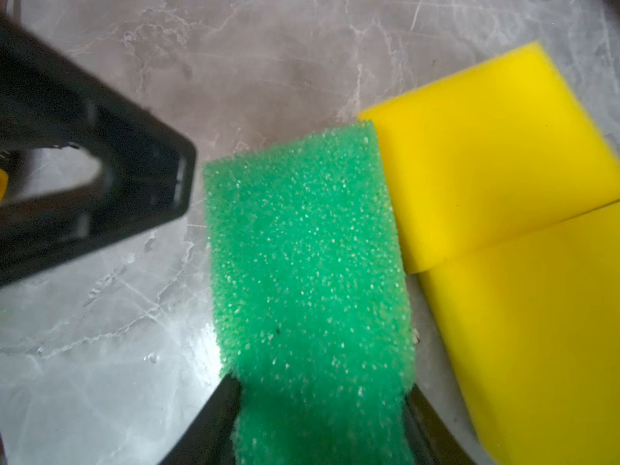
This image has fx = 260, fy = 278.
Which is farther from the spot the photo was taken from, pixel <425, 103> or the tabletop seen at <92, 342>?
the tabletop seen at <92, 342>
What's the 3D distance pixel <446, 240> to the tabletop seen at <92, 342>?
roughly 0.179 metres
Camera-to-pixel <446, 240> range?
roughly 0.098 metres
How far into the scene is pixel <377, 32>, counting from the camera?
roughly 0.151 metres
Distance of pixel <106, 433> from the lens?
roughly 0.133 metres
